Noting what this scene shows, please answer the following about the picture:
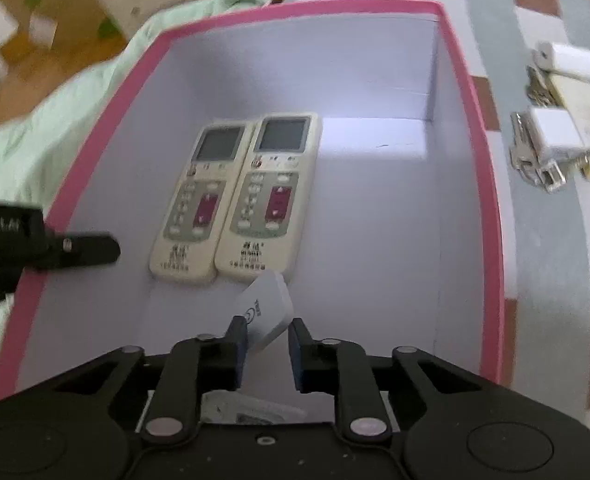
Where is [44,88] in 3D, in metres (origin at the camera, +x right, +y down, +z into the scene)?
(-0.550, -0.346, 0.572)

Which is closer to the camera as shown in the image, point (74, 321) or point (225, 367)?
point (225, 367)

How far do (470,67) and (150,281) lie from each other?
0.338 meters

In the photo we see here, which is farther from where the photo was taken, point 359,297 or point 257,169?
point 257,169

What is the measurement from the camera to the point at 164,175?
24.1 centimetres

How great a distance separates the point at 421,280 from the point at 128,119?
213mm

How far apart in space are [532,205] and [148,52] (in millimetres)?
297

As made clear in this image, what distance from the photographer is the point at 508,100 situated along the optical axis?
0.247 m

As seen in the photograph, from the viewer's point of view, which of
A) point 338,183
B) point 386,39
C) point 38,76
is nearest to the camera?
point 386,39

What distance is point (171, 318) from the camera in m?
0.222

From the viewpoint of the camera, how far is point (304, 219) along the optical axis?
234 millimetres

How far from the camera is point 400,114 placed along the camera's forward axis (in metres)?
0.259

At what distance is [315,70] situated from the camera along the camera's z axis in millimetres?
238

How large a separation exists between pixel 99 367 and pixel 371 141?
241mm

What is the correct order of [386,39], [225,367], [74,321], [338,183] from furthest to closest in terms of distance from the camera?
1. [338,183]
2. [386,39]
3. [74,321]
4. [225,367]

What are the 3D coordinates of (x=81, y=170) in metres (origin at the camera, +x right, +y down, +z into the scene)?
(-0.119, -0.040, 0.167)

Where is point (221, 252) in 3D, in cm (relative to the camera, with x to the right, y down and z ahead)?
(-4.8, 0.8, 22.4)

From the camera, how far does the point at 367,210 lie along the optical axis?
0.235 meters

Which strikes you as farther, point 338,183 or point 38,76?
point 38,76

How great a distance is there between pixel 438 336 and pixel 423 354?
110mm

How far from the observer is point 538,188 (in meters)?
0.210

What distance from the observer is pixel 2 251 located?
0.099 metres

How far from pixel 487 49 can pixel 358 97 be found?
0.567 ft
